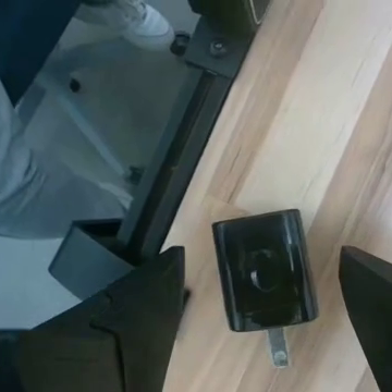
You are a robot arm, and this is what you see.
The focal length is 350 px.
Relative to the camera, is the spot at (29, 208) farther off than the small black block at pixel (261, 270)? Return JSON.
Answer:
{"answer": true}
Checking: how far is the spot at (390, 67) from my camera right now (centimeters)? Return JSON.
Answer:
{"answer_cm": 13.8}
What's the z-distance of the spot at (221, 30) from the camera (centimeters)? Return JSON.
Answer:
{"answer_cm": 15.0}
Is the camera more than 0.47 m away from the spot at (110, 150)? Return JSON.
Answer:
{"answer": true}
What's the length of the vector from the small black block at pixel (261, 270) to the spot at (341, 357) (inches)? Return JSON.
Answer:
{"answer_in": 2.4}
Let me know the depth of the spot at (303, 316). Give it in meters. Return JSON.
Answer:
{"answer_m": 0.111}
